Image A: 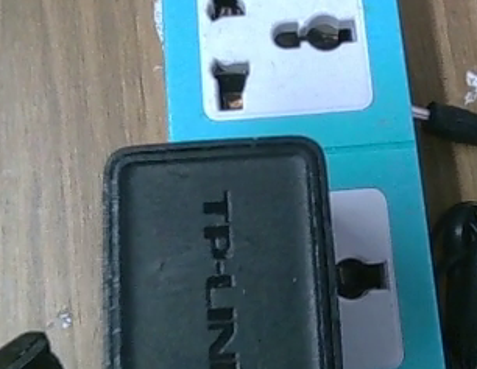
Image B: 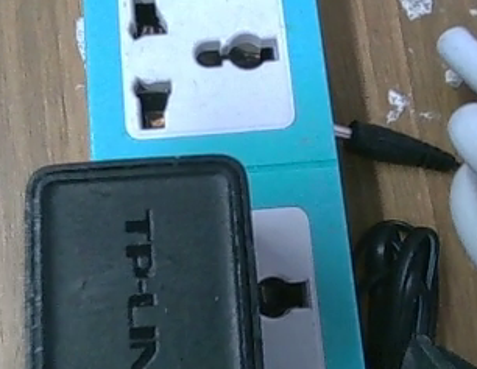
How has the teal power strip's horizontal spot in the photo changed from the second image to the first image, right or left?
right
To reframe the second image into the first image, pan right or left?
left
